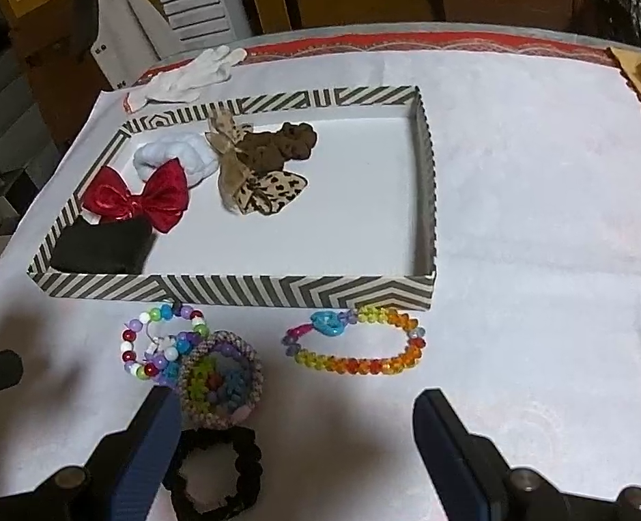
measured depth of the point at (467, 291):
0.263 m
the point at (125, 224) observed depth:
0.307 m
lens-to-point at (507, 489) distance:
0.070 m
